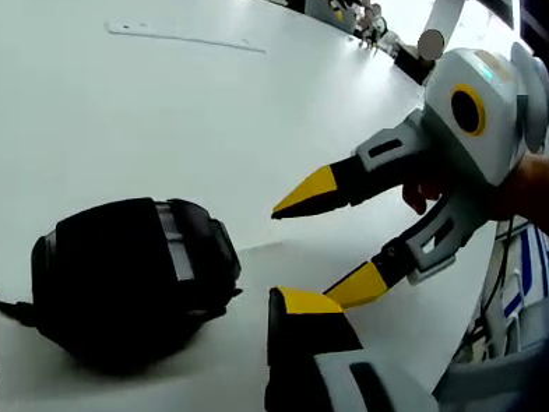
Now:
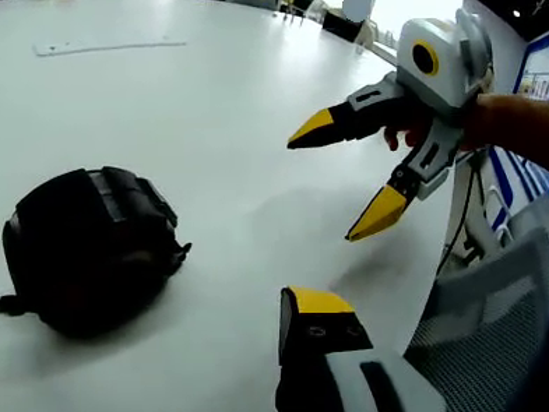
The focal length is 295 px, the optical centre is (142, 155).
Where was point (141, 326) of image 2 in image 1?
[163, 364]
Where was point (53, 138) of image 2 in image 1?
[111, 129]
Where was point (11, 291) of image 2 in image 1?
[29, 300]
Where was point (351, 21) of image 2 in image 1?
[422, 62]
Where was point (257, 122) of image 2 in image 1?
[325, 154]
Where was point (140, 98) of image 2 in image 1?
[210, 102]
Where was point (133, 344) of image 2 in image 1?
[149, 381]
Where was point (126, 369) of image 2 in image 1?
[135, 406]
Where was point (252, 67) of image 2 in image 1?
[326, 92]
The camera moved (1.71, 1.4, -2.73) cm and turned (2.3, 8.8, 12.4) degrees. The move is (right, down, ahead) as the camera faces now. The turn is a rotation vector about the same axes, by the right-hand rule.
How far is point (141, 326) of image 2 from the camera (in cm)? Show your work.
In image 1: (163, 364)
Lens distortion: too large to triangulate
Depth ≈ 15.8 cm
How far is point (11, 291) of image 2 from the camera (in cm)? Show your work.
In image 1: (29, 300)
Lens distortion: too large to triangulate
Depth ≈ 16.0 cm
